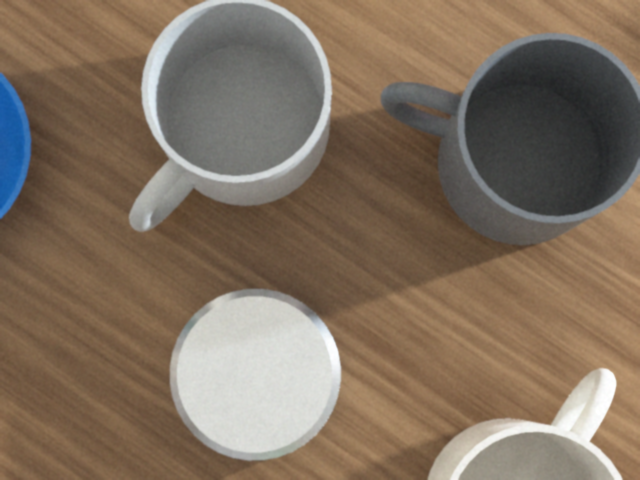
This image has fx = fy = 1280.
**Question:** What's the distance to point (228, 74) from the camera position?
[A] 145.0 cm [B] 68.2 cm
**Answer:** B

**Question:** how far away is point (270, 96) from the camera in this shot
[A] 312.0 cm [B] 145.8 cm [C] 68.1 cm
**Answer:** C

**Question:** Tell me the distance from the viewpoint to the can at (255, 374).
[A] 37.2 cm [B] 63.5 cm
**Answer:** B

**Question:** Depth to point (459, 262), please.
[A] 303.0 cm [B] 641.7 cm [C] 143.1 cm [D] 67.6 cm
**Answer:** D

